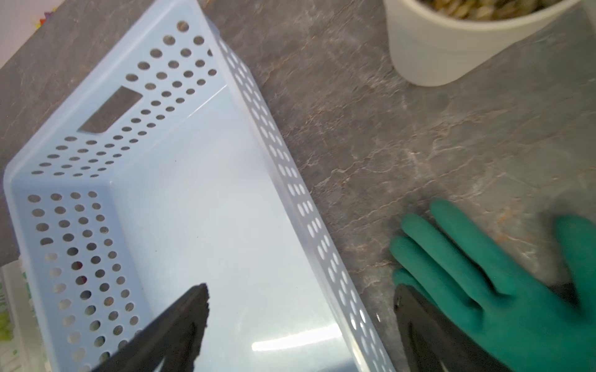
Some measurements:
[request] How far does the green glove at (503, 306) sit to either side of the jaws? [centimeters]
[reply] right: 13.1
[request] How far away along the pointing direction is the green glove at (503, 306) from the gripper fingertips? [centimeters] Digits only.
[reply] 2.5
